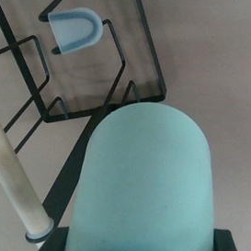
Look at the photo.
From the holder at (101, 32) to the point at (17, 188) it is 96mm.
Relative to the camera, the holder at (101, 32) sits at a depth of 177mm.
The distance from the camera to the point at (2, 178) is 199mm.
Straight-line distance, the point at (139, 114) to the point at (43, 230): 96mm.
The point at (135, 232) has a depth from the camera of 129mm.
